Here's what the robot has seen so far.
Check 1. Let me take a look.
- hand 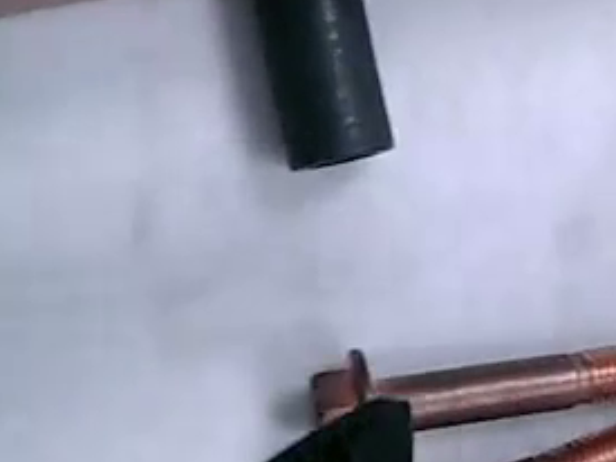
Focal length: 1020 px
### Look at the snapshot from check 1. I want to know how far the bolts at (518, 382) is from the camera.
Around 6.6 inches.

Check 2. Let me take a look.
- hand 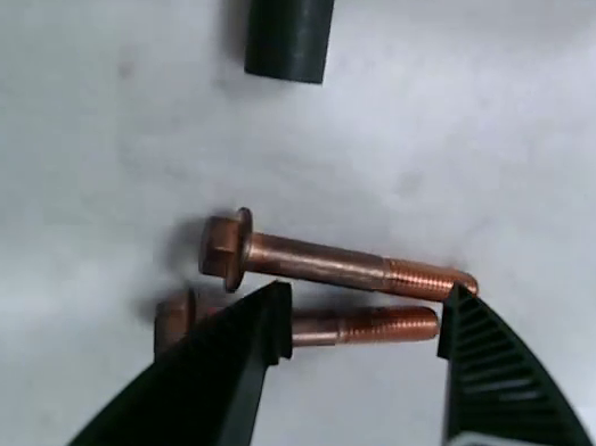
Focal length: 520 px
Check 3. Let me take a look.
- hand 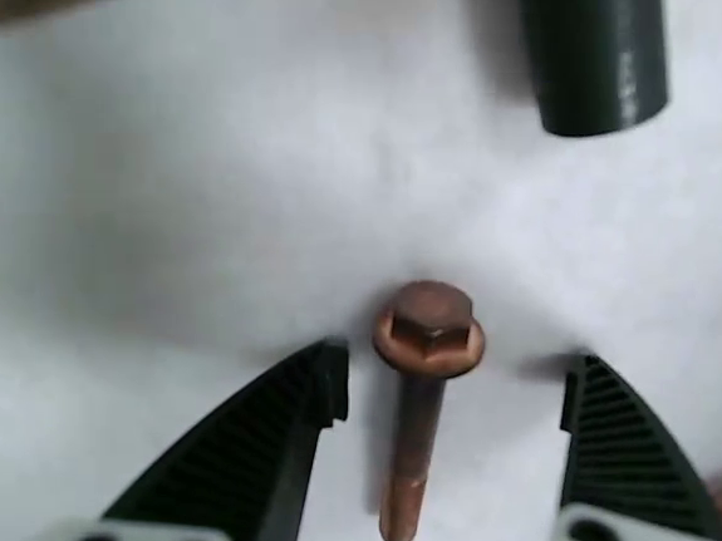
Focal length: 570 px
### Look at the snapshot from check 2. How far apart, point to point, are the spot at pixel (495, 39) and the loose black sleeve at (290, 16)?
Around 2.1 inches, point to point.

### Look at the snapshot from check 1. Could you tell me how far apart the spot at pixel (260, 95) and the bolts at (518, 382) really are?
Somewhere around 2.5 inches.

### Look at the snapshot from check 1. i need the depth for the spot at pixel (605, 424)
About 6.8 inches.

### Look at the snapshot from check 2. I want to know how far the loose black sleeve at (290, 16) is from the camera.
I'd estimate 4.2 inches.

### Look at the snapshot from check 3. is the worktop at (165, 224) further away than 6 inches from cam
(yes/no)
No.

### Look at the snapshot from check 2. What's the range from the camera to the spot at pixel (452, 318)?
About 4.7 inches from the camera.

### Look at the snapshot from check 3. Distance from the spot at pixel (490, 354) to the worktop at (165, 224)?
Approximately 2.9 inches.

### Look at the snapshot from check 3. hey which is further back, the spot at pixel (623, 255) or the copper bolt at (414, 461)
Probably the copper bolt at (414, 461).

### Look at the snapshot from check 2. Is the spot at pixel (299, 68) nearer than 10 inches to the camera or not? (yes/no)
Yes.

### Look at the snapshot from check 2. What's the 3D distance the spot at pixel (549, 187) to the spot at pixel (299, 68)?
About 3.1 inches.

